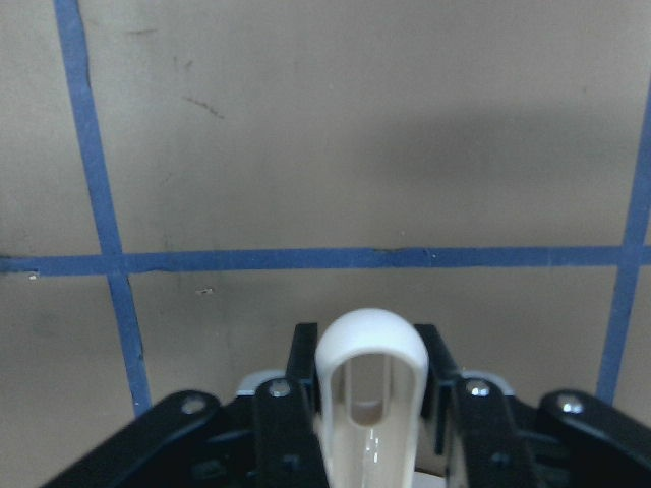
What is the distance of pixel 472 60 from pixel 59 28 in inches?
6.69

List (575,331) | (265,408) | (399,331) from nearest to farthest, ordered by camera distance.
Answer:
(265,408)
(399,331)
(575,331)

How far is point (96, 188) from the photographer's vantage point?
0.687ft

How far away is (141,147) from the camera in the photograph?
0.204m

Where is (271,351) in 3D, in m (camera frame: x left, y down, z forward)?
(0.028, 0.053, 0.228)

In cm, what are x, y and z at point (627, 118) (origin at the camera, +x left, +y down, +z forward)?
(-12.4, -5.2, 19.5)

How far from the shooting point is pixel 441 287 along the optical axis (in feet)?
0.710

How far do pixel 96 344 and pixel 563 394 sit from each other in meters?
0.208

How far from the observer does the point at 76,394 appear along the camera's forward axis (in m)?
0.237

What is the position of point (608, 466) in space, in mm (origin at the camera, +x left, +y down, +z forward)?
(-55, 45, 93)

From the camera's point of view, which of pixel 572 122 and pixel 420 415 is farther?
pixel 572 122

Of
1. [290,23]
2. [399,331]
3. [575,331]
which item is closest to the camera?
[399,331]

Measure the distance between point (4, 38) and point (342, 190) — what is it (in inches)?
6.10

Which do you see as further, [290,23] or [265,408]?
[290,23]

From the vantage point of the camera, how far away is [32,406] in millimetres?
240

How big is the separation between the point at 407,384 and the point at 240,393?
0.153ft

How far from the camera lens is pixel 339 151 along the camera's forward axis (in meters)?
0.202

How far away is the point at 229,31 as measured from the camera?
0.191 metres

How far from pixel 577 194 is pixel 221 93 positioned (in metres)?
0.159

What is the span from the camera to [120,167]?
20.7cm

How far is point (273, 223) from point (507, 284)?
0.362 feet

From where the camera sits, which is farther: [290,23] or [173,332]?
[173,332]

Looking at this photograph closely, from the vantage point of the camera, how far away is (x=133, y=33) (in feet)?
0.632
